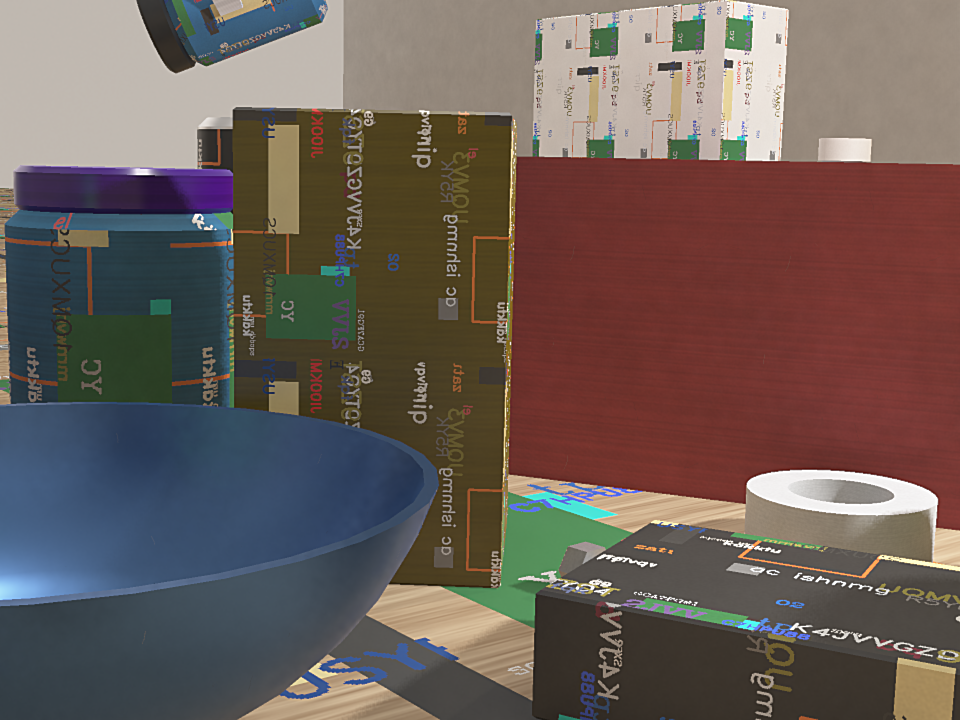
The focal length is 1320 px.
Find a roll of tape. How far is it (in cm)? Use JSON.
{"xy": [843, 523], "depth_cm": 38.1}
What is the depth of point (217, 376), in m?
0.45
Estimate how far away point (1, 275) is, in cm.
129.6
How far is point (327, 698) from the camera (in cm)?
28.9
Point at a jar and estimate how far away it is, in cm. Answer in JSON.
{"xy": [121, 285], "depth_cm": 43.0}
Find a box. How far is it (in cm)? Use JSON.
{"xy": [386, 299], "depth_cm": 35.6}
